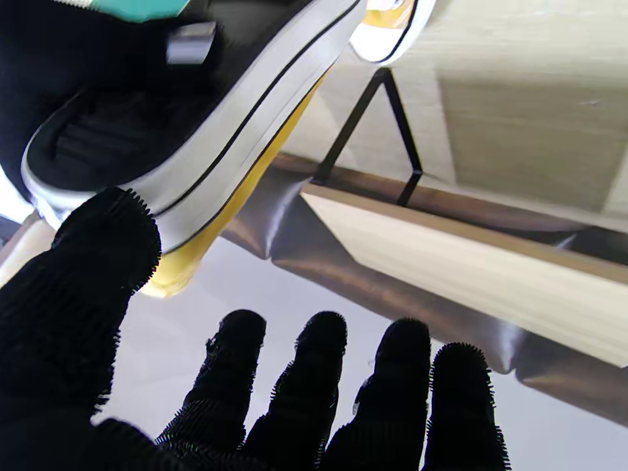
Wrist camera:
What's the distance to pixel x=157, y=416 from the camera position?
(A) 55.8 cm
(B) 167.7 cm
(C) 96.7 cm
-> A
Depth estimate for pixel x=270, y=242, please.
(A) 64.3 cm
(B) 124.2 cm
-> A
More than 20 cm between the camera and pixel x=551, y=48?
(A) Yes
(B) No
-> A
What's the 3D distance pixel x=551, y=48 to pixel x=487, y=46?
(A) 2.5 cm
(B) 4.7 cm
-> B
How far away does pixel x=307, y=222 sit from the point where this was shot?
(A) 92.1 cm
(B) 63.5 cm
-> B
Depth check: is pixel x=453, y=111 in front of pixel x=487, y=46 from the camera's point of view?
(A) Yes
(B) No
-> B
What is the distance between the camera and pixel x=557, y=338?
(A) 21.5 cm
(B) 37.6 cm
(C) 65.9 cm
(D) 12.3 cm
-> B
